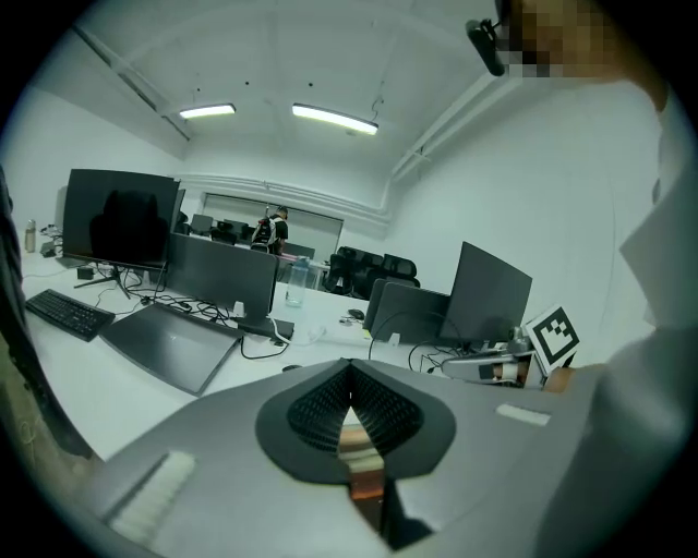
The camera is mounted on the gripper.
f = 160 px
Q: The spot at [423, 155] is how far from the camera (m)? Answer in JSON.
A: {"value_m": 2.029}
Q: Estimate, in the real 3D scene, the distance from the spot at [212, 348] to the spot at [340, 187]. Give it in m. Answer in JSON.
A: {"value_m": 3.599}
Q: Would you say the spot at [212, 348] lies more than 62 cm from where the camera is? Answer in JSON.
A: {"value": false}
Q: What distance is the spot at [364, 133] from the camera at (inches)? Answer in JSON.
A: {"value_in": 95.7}
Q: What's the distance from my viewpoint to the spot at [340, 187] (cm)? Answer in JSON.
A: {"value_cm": 323.6}
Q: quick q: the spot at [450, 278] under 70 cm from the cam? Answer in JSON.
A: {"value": false}
